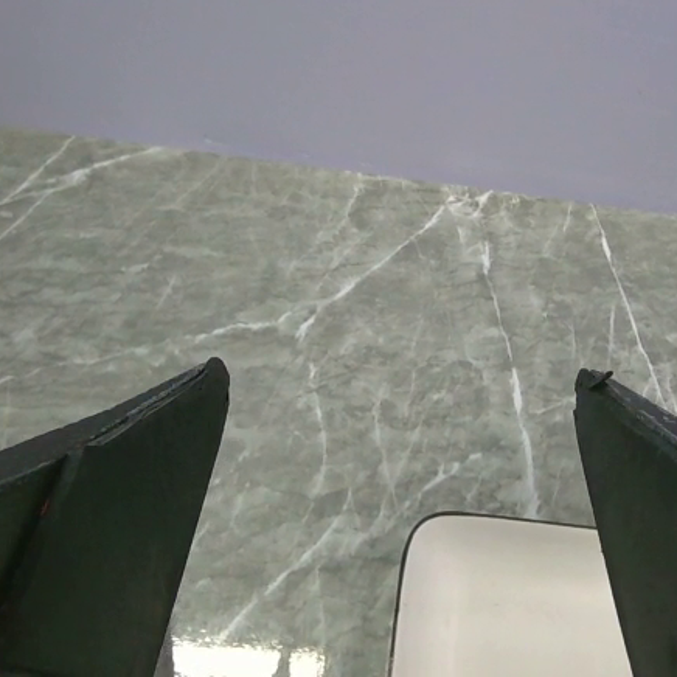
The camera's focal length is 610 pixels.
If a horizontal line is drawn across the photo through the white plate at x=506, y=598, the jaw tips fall above it.
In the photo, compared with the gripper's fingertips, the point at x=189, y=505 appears lower.
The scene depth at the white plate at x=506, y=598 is 0.31 metres.
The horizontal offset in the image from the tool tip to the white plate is 0.05 metres to the right.
